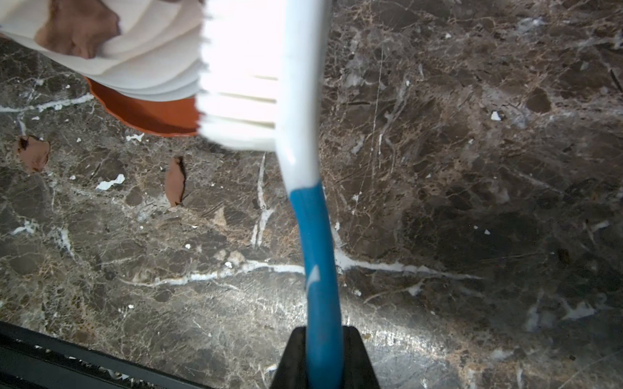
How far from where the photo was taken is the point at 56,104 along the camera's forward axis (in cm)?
24.6

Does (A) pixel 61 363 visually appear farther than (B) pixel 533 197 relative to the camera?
Yes

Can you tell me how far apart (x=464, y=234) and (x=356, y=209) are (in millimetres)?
78

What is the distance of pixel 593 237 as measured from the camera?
153 millimetres

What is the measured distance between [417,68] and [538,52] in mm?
84

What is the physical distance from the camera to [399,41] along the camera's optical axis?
0.19m

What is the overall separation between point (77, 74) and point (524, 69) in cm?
38.6

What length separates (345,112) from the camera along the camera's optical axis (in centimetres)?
19.2

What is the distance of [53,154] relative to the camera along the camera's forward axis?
242 millimetres

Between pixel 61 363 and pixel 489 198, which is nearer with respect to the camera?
pixel 489 198

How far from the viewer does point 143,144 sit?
0.733ft

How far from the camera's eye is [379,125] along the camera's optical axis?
0.19 metres

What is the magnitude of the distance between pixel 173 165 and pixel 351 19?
186mm

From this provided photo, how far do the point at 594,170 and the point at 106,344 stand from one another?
15.56 inches

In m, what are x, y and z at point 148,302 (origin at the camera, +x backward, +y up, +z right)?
(-0.210, -0.085, -0.137)

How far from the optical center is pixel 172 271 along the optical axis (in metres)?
0.21

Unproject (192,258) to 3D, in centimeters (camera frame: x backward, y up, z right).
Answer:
(-20.6, -5.0, -9.8)

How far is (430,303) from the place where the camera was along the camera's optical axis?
0.554ft

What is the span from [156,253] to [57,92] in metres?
0.18

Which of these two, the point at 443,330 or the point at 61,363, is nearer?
the point at 443,330

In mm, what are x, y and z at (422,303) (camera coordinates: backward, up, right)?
(-170, -73, 80)
